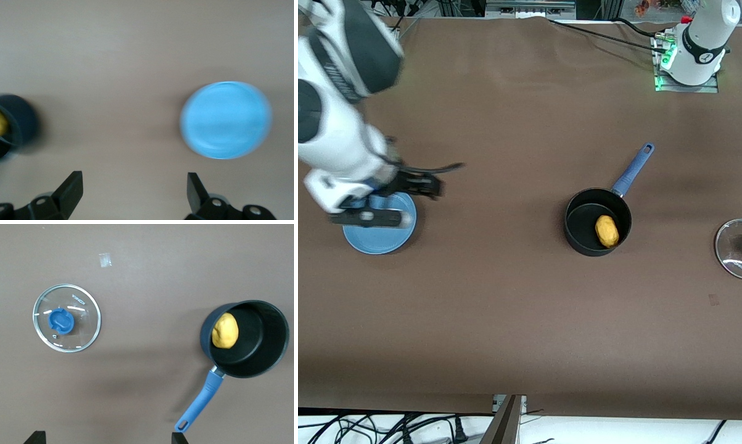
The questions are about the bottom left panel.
true width of the lid seen at (67, 318) (m)	0.17
the lid seen at (67, 318) range from camera (m)	0.49
